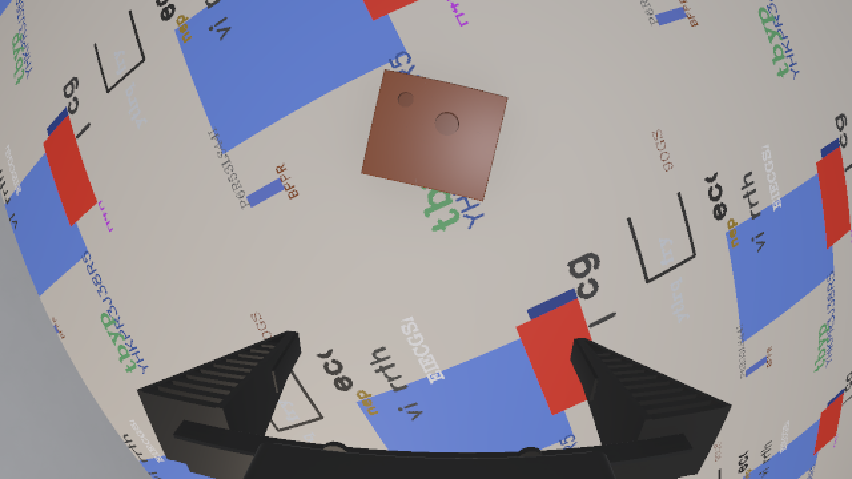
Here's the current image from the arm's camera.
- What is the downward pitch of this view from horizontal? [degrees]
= 78
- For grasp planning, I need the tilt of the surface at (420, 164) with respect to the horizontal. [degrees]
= 0
